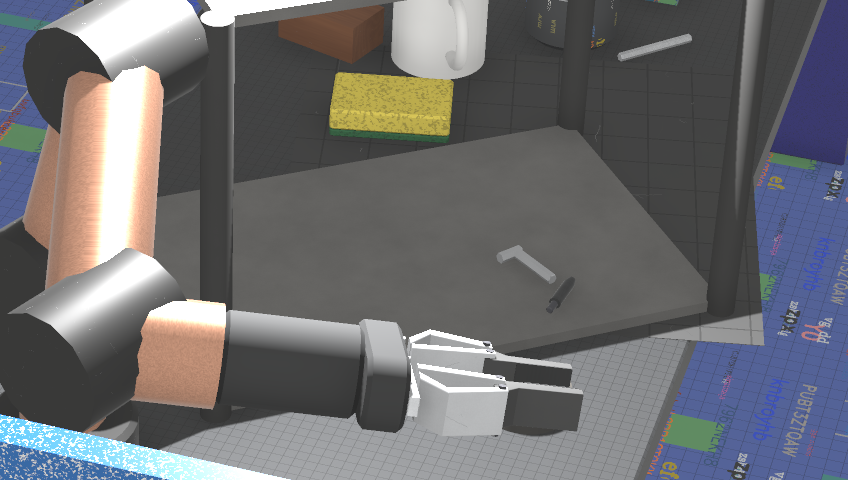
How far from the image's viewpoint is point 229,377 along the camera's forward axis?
1.547 m

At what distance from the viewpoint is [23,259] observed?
5.870ft

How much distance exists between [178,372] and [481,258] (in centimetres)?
61.8

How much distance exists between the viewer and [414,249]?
213.6 cm

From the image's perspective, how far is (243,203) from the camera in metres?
2.178

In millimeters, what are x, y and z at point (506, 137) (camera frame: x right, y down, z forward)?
(67, -83, 2278)

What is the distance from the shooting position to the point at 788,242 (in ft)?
11.737

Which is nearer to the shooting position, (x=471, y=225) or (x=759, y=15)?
(x=759, y=15)

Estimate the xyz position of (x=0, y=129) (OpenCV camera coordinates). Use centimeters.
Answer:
(-56.1, -14.6, 371.9)

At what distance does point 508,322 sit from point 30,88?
487mm

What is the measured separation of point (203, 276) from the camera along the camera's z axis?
6.216 ft

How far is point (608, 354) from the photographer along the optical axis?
2.049 metres

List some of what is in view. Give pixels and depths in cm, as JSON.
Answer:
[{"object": "sponge", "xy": [391, 107], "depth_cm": 227.8}, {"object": "mug", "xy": [439, 37], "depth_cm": 234.6}]

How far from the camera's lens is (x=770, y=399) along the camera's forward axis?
3295 millimetres

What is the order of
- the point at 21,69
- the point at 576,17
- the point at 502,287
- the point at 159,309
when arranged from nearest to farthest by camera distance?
1. the point at 159,309
2. the point at 502,287
3. the point at 576,17
4. the point at 21,69

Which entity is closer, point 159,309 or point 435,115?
point 159,309

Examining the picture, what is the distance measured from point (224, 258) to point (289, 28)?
55.7 centimetres

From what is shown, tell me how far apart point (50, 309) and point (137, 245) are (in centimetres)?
8.5
